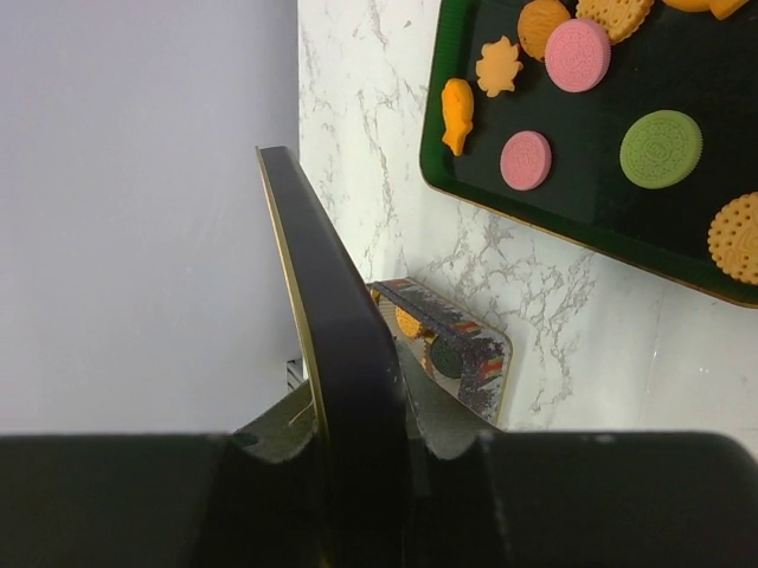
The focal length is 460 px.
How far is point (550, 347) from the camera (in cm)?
36.8
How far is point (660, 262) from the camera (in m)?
0.273
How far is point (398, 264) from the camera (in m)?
0.540
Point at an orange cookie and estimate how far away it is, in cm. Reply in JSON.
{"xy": [732, 236], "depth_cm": 24.0}
